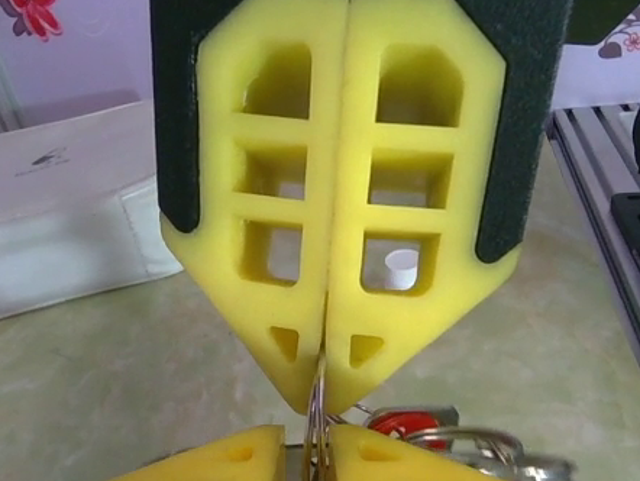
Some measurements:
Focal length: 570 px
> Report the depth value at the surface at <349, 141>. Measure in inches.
Its depth is about 2.9in.
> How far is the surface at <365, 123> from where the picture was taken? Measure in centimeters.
About 7.4cm.
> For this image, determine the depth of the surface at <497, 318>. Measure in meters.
The depth is 0.397m.
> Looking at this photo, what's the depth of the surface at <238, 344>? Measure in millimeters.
Close to 412mm.
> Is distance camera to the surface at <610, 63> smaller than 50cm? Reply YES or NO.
NO.
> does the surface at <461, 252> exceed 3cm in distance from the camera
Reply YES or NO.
YES.
